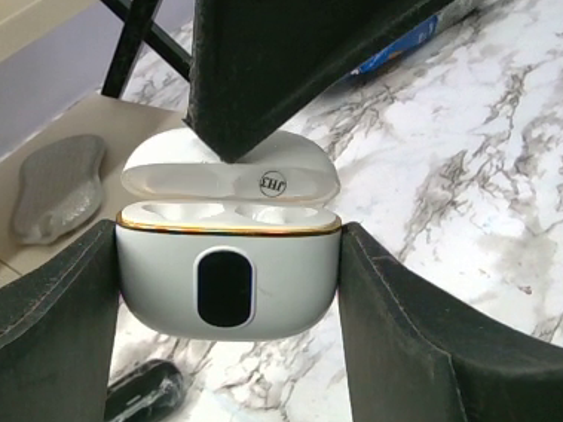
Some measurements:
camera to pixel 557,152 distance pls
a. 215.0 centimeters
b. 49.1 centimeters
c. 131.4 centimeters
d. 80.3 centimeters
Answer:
b
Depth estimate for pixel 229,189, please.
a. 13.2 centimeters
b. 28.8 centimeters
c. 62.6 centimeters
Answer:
a
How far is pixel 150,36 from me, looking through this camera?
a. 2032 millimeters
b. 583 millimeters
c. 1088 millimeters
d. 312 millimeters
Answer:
b
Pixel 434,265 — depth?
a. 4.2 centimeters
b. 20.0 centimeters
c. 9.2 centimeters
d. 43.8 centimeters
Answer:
d
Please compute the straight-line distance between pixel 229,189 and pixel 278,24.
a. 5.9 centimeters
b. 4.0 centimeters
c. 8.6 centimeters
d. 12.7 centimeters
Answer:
b
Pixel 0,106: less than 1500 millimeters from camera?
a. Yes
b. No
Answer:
a
